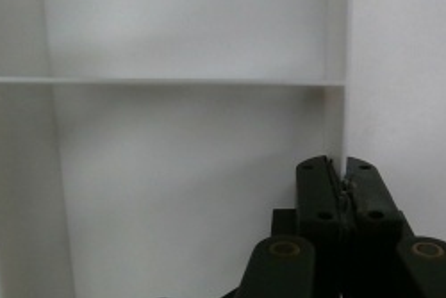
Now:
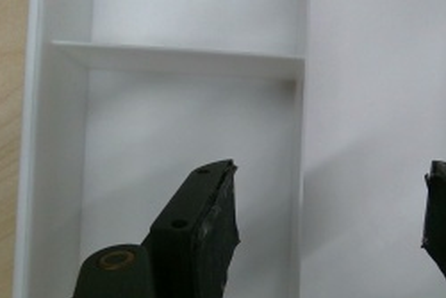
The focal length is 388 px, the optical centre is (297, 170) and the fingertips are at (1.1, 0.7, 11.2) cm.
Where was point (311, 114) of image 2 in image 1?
[351, 140]
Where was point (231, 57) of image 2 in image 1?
[243, 86]
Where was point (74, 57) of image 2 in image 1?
[26, 86]
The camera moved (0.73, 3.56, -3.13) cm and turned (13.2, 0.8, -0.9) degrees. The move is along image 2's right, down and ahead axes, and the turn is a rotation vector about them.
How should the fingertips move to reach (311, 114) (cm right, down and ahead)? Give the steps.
In image 1: (351, 140)
Lens distortion: small
Corrected for the turn = (351, 140) rotated by (-13.2, -0.8, 0.9) degrees = (346, 231)
Shift in y = 231 - 114 = 117 px
Pixels from centre = 231 - 170 = 61 px
Depth = (focal length * move down - pixels from centre * move ahead) / shift = (388 * 3.56 - 61 * (-3.13)) / 117 = (1381.28 - (-190.93)) / 117 = 1572.21 / 117 = 13.4 cm
Right of the camera = (x - centre x) * depth / focal length = (311 - 297) * 13.4 / 388 = 0.5 cm
Down from the camera = (y - centre y) * depth / focal length = (114 - 170) * 13.4 / 388 = -1.9 cm
Offset = (right, down, depth) - fingertips = (0.5, -1.9, 13.4) - (1.1, 0.7, 11.2) = (-0.6, -2.6, 2.2) cm
Would the fingertips close on that exact spot? no
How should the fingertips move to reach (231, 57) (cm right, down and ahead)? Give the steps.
In image 1: (243, 86)
Lens distortion: small
Corrected for the turn = (243, 86) rotated by (-13.2, -0.8, 0.9) degrees = (239, 176)
Shift in y = 176 - 57 = 119 px
Pixels from centre = 176 - 170 = 6 px
Depth = (focal length * move down - pixels from centre * move ahead) / shift = (388 * 3.56 - 6 * (-3.13)) / 119 = (1381.28 - (-18.78)) / 119 = 1400.06 / 119 = 11.8 cm
Right of the camera = (x - centre x) * depth / focal length = (231 - 297) * 11.8 / 388 = -2.0 cm
Down from the camera = (y - centre y) * depth / focal length = (57 - 170) * 11.8 / 388 = -3.4 cm
Offset = (right, down, depth) - fingertips = (-2.0, -3.4, 11.8) - (1.1, 0.7, 11.2) = (-3.1, -4.1, 0.6) cm
Would the fingertips close on that exact spot? no
